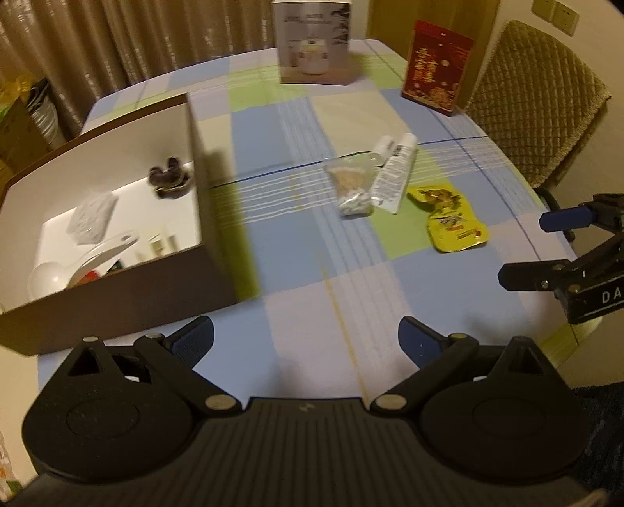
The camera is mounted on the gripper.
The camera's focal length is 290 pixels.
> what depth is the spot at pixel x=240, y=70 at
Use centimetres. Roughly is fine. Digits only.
53
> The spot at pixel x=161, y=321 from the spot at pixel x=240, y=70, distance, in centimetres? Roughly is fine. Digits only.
53
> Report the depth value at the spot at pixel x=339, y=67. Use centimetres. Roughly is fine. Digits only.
48
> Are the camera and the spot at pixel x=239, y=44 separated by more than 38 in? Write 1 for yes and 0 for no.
1
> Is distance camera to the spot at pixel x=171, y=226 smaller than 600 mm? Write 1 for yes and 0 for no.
1
